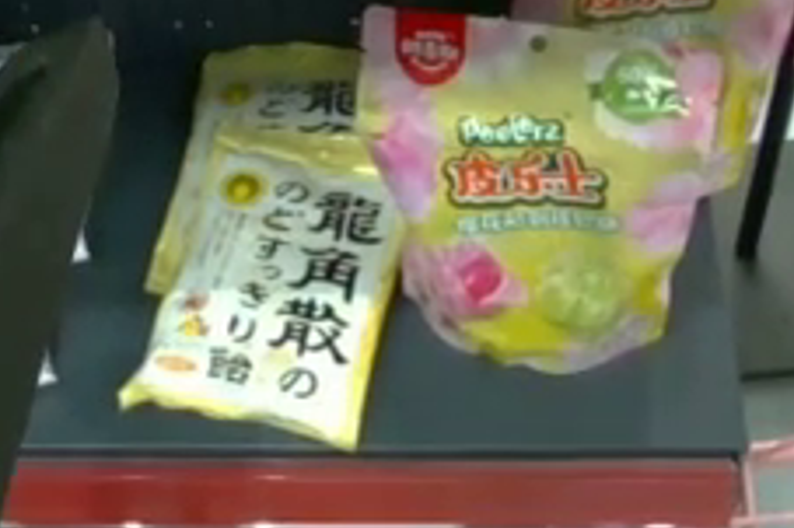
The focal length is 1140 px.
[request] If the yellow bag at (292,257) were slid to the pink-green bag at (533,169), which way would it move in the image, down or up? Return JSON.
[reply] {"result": "up"}
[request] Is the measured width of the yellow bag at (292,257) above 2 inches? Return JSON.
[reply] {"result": true}
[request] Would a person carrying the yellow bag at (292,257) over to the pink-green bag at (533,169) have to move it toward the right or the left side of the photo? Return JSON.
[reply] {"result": "right"}
